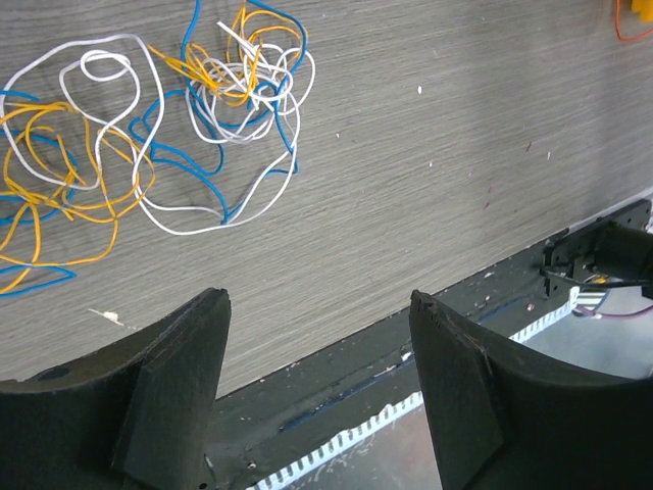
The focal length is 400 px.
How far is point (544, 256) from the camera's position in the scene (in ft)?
1.51

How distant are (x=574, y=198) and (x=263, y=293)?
376mm

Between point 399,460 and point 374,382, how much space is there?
12.7 centimetres

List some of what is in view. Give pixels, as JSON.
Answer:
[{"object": "cables", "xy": [240, 82]}]

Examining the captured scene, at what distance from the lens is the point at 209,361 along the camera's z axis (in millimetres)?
121

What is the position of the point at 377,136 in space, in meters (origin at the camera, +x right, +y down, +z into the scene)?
(0.038, -0.086, 0.309)

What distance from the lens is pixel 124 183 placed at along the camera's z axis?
239 mm

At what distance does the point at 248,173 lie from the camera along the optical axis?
272 millimetres

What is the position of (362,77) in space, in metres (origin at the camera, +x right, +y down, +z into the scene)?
(0.025, -0.123, 0.289)

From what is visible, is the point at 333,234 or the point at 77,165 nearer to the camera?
the point at 77,165

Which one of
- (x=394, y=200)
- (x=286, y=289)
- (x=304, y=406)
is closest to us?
(x=286, y=289)

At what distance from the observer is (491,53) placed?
33.6 cm

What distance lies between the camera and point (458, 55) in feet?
1.05

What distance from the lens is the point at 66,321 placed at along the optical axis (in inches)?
9.71

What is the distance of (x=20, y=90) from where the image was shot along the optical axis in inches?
8.00

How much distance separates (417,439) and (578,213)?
32.1 cm

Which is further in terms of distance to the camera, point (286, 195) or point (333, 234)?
point (333, 234)

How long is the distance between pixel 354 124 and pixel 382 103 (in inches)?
1.11
